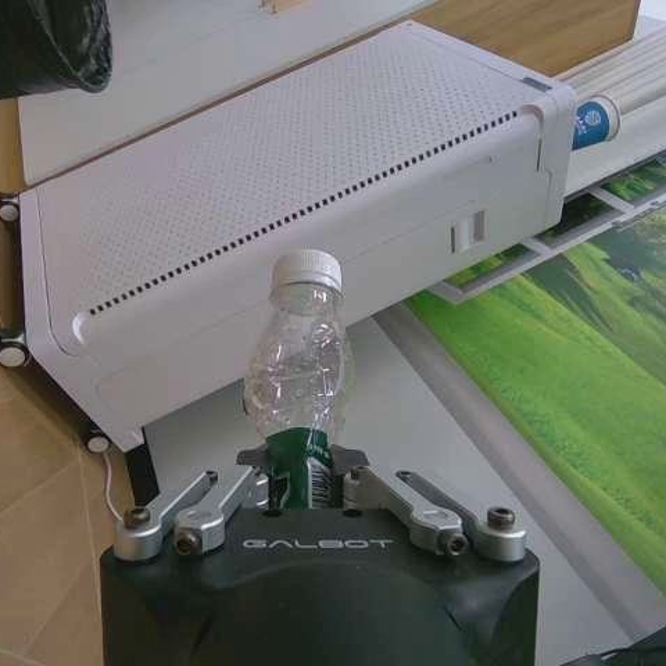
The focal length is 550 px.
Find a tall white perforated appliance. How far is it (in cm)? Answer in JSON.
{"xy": [407, 156], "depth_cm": 90.6}
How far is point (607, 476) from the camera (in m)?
0.954
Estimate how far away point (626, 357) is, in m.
1.092
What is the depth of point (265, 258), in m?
0.868
